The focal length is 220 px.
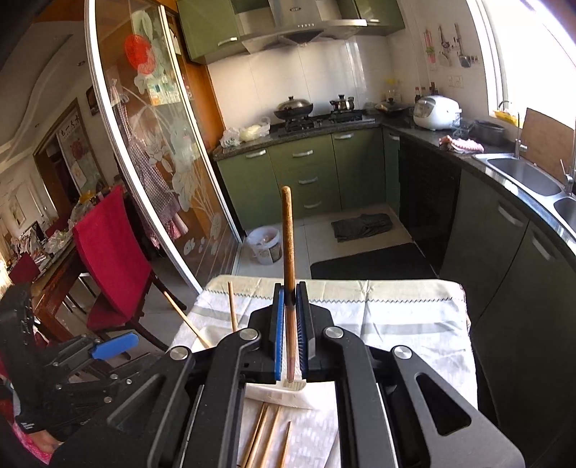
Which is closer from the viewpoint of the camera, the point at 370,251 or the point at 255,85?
the point at 370,251

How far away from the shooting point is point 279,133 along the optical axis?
1597 mm

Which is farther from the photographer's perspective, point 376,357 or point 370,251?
point 370,251

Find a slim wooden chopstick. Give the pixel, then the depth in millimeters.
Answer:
(288,230), 135 millimeters

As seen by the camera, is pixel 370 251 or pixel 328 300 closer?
pixel 328 300

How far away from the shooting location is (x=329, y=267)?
146.9cm

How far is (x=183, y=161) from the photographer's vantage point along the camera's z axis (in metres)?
1.128

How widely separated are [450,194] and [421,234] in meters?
0.470

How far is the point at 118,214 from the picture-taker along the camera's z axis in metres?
0.891

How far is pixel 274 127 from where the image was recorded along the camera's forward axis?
70.32 inches

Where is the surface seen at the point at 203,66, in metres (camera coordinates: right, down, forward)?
(-0.745, -1.547, 1.450)

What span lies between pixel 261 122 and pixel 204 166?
665 mm

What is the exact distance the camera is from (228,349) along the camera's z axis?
7.1 centimetres

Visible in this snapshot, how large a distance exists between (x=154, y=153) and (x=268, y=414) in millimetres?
1065

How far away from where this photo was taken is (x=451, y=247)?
0.875 m

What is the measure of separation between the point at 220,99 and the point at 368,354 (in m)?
2.198

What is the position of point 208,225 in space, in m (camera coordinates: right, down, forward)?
(-0.489, -0.076, 1.347)

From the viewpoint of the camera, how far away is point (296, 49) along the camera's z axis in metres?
1.434
